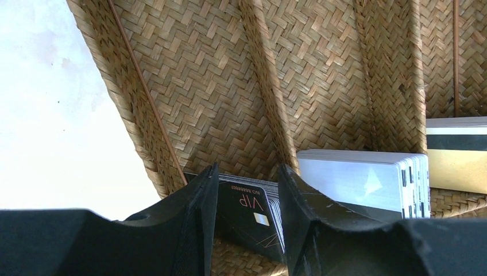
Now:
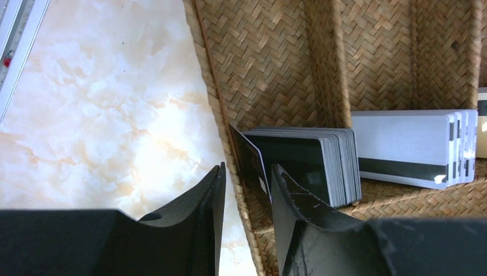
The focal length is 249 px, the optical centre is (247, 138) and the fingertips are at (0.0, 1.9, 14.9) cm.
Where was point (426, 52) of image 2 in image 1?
[378, 88]
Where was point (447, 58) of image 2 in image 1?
[397, 99]
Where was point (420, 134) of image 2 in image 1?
[374, 180]
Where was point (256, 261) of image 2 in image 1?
out of view
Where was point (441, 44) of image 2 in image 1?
[390, 84]
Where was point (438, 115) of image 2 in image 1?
[389, 163]
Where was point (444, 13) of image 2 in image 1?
[390, 55]
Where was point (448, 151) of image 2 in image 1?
[403, 197]
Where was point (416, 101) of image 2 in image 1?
[374, 134]
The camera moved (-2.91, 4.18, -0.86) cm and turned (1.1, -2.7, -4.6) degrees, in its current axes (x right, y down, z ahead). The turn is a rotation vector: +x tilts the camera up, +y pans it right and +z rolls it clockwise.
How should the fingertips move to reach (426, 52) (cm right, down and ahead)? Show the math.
Match in image 1: (378, 88)
Lens distortion: small
Corrected for the turn = (378, 88) rotated by (-1.1, 2.7, 4.6) degrees = (396, 103)
Shift in y = 103 - 52 = 51 px
Pixels from centre = 103 - 138 = -35 px
Depth = (focal length · move down - pixels from centre · move ahead) / shift = (249 · 4.18 - (-35) · (-0.86)) / 51 = (1040.82 - 30.1) / 51 = 1010.72 / 51 = 19.8 cm
Right of the camera ≈ 14.5 cm
Down from the camera ≈ -6.9 cm
Offset = (right, down, depth) - fingertips = (14.5, -6.9, 19.8) - (0.0, 1.9, 14.9) = (14.5, -8.8, 4.9) cm
Would the fingertips close on that exact spot? no
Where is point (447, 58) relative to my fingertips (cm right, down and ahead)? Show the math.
Match in image 1: (397, 99)
Lens distortion: small
Corrected for the turn = (397, 99) rotated by (-1.1, 2.7, 4.6) degrees = (416, 116)
Shift in y = 116 - 58 = 58 px
Pixels from centre = 116 - 138 = -22 px
Depth = (focal length · move down - pixels from centre · move ahead) / shift = (249 · 4.18 - (-22) · (-0.86)) / 58 = (1040.82 - 18.92) / 58 = 1021.9 / 58 = 17.6 cm
Right of the camera ≈ 14.4 cm
Down from the camera ≈ -5.7 cm
Offset = (right, down, depth) - fingertips = (14.4, -5.7, 17.6) - (0.0, 1.9, 14.9) = (14.4, -7.6, 2.7) cm
Would the fingertips close on that exact spot? no
